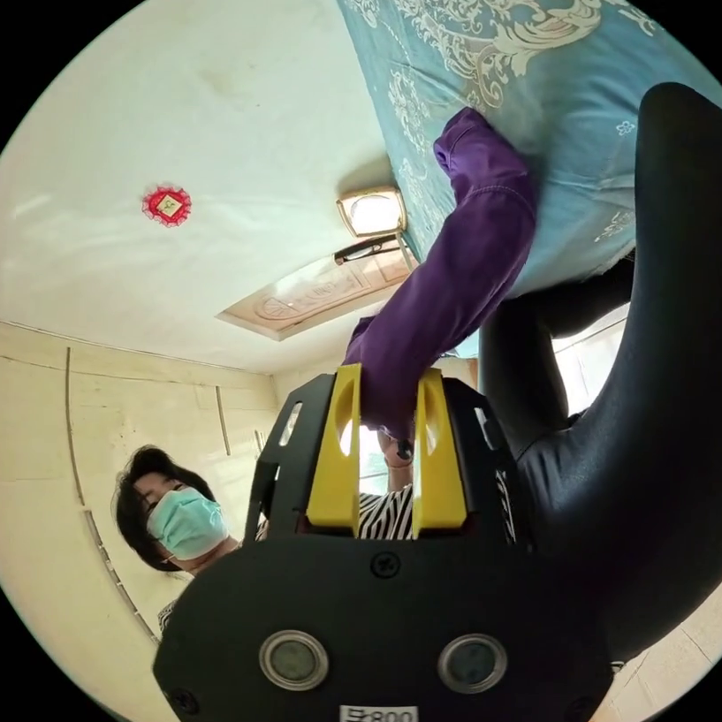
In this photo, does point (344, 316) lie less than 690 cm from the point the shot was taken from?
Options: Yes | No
Yes

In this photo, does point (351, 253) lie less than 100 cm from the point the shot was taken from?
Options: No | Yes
No

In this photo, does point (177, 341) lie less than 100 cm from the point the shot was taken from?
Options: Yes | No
No

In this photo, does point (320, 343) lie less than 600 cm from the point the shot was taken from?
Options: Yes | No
Yes

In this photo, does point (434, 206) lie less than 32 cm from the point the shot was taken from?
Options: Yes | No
No

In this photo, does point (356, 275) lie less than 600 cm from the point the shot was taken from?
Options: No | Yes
Yes

